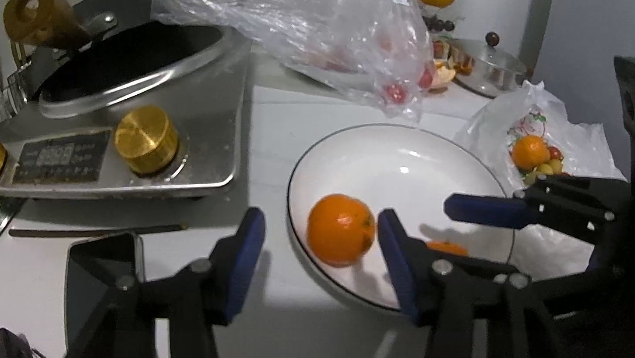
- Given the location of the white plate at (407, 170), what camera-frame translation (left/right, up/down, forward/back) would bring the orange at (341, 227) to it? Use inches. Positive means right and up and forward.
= [3, 1, 4]
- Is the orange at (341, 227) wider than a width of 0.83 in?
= yes
